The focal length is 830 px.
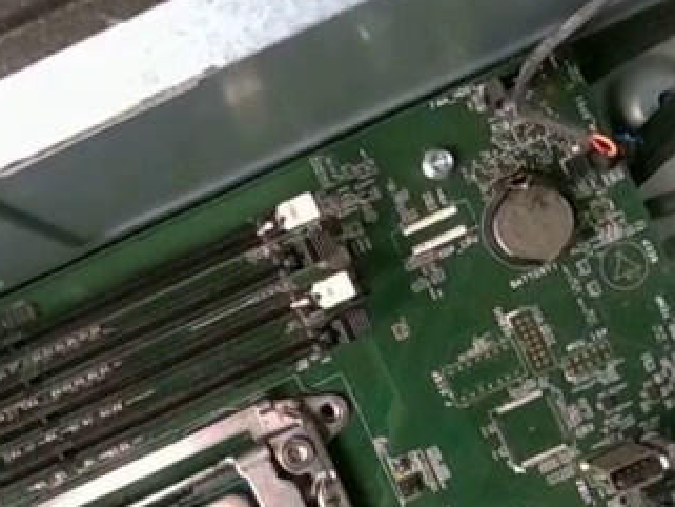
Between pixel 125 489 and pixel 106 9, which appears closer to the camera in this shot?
pixel 106 9

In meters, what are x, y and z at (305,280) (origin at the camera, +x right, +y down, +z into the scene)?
(-0.008, 0.007, 0.211)

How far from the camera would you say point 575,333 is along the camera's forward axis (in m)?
0.225

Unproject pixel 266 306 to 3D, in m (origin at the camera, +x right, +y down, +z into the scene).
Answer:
(-0.018, 0.013, 0.211)

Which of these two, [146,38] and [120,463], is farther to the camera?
[120,463]

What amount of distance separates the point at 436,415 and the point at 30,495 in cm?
10.7

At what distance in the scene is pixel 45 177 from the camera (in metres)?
0.119

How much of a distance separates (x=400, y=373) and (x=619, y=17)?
4.52 inches

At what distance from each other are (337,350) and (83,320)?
66 mm

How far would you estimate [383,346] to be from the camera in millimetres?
218

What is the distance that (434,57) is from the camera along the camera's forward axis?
0.178m

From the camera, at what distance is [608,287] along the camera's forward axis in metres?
0.227

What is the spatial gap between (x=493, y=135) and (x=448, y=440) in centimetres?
8.0

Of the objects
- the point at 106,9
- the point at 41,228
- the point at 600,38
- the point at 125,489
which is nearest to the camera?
the point at 106,9

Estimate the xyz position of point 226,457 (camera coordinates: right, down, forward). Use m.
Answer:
(-0.028, 0.052, 0.207)

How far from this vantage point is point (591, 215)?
228mm

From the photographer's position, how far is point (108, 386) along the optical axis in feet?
0.677

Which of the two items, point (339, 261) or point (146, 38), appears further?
point (339, 261)

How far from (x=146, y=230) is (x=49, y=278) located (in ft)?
0.092

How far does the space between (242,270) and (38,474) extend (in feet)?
0.245

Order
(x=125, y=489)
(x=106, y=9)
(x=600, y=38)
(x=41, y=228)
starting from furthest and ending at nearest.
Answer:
(x=600, y=38)
(x=125, y=489)
(x=41, y=228)
(x=106, y=9)

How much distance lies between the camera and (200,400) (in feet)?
0.687

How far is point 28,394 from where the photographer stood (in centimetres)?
20.4
